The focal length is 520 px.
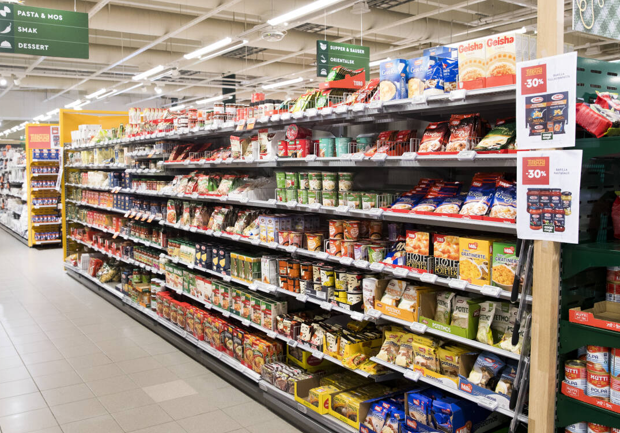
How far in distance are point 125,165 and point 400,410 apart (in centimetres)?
532

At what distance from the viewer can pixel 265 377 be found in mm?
4206

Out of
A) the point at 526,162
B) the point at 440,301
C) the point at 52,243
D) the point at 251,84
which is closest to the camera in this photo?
the point at 526,162

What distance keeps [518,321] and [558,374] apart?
0.28 m

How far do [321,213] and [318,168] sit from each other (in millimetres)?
396

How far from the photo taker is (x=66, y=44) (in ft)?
24.0

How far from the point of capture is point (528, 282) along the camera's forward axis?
2337 mm

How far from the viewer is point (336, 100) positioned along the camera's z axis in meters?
3.66

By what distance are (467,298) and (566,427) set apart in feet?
2.54

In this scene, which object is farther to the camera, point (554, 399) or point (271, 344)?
point (271, 344)

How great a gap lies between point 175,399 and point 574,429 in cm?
304

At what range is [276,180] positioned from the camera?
453 centimetres

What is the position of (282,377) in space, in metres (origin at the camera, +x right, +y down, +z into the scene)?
(-0.21, 1.22, 4.00)

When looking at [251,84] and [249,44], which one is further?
[251,84]

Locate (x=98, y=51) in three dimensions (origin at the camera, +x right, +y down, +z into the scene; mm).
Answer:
(-6383, -4968, 15459)

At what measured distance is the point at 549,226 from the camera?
2.18 metres

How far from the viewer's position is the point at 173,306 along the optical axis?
18.8ft

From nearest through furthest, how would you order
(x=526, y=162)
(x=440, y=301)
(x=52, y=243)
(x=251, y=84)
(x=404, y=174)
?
(x=526, y=162)
(x=440, y=301)
(x=404, y=174)
(x=52, y=243)
(x=251, y=84)

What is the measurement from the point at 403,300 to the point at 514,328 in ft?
3.00

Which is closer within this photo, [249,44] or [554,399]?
[554,399]

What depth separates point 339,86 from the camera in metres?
3.64

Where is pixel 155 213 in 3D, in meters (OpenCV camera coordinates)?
(-1.88, -0.04, 6.28)

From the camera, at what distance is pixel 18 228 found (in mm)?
13326
